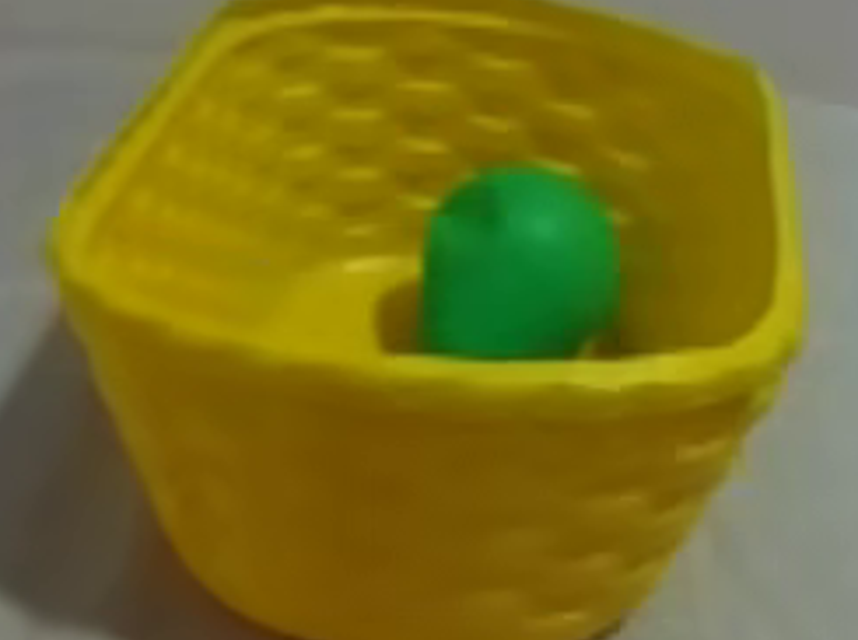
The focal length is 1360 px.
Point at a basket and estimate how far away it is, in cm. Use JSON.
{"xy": [429, 505], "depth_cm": 31.7}
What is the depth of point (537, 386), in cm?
29.4
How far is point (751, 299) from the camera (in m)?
0.366
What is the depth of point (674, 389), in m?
0.304
